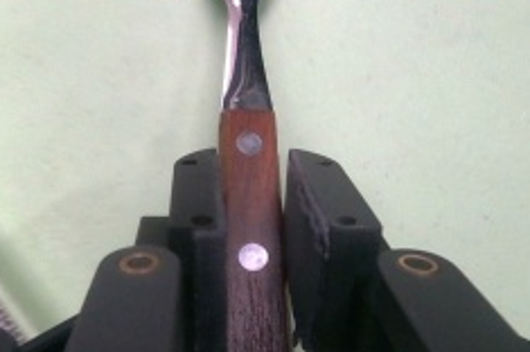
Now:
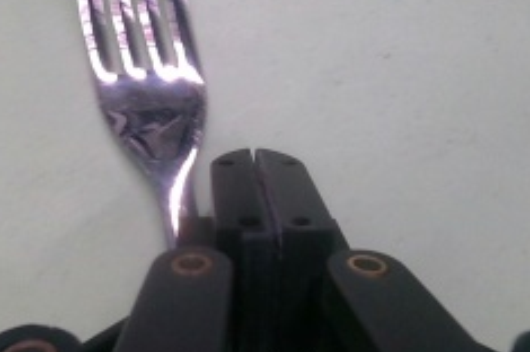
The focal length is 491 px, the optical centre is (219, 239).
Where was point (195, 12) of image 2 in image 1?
out of view
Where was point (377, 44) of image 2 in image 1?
out of view
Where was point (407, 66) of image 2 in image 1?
out of view
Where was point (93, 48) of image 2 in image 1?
out of view
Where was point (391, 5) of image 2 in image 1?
out of view
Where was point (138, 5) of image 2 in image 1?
out of view
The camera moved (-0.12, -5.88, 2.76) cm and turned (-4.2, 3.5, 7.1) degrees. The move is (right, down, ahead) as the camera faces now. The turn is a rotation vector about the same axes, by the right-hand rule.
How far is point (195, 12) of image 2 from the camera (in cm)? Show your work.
Same point in image 1: out of view, so can't triangulate
Depth: about 11.2 cm
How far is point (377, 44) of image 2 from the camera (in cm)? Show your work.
Same point in image 1: out of view, so can't triangulate
Depth: about 11.7 cm
